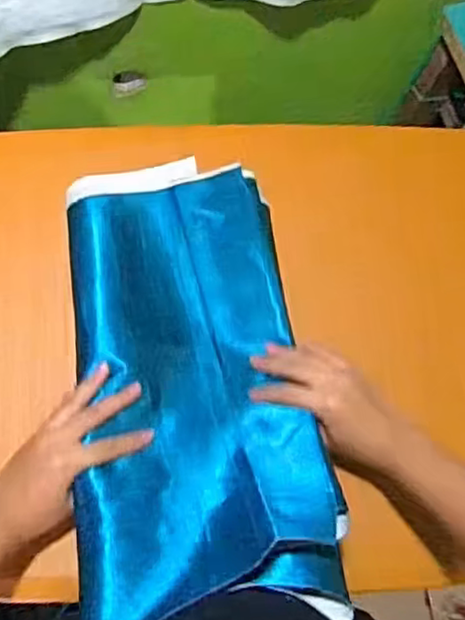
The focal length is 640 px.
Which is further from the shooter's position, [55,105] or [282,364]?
[55,105]

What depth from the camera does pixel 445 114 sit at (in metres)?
1.170

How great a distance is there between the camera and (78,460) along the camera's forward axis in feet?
1.753

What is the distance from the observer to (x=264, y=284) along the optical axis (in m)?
0.646

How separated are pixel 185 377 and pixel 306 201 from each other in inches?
11.54

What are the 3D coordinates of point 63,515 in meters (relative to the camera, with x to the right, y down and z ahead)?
(-0.134, 0.159, 0.520)

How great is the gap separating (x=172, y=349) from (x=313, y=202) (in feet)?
0.918

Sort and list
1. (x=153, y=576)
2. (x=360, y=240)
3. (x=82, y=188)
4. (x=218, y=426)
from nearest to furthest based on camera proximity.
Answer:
(x=153, y=576) → (x=218, y=426) → (x=82, y=188) → (x=360, y=240)

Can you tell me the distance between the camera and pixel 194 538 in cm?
48.9

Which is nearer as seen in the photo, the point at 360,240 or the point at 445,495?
the point at 445,495

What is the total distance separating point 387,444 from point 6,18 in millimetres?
687

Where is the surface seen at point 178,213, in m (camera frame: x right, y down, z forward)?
(-0.057, -0.103, 0.666)

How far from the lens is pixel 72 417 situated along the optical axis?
1.799ft

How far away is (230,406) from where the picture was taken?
0.596 metres

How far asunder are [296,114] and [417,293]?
2.055 feet

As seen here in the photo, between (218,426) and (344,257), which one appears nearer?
(218,426)

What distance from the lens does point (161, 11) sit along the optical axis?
1.059 metres

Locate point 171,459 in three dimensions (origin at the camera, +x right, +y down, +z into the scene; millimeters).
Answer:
(-52, 121, 553)

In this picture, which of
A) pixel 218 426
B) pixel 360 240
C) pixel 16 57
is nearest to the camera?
pixel 218 426

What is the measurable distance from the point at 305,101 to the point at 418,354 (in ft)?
2.176

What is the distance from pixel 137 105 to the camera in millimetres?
1179

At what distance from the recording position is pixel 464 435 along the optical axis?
0.722 metres

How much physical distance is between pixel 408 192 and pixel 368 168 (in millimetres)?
55
